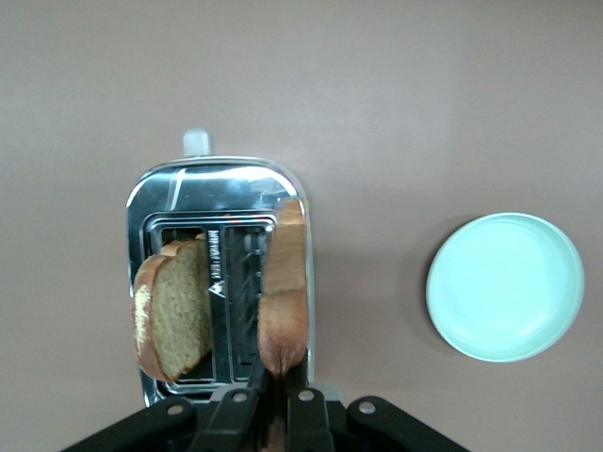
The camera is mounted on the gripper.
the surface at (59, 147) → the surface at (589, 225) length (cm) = 70.0
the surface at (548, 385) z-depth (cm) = 50.8
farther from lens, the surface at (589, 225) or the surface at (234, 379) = surface at (589, 225)
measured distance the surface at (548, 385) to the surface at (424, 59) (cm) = 47.5
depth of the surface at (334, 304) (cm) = 49.6
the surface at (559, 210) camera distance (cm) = 47.4
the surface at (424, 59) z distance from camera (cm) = 45.0
